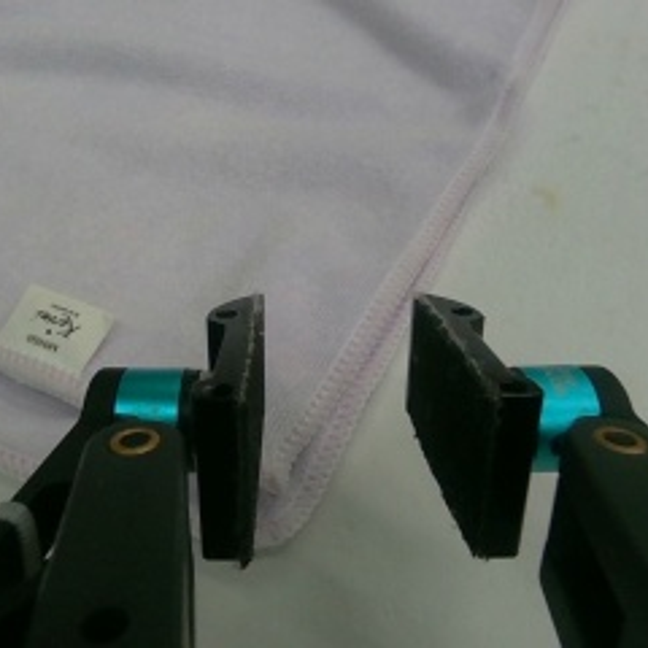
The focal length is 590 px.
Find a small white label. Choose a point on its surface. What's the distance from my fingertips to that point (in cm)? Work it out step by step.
Where the fingertips would meet: at (323, 357), depth ≈ 11.2 cm
Small white label: at (52, 328), depth ≈ 16.4 cm
Ahead = object depth - fingertip depth = 16.4 - 11.2 = 5.2 cm
Right of the fingertips ≈ -7.2 cm
Down from the fingertips ≈ -0.5 cm
Distance = √(ahead² + right² + down²) = √(5.2² + (-7.2)² + (-0.5)²) = 8.9 cm
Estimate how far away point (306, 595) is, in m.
0.121
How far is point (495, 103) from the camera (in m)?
0.215
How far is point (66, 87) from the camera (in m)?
0.238
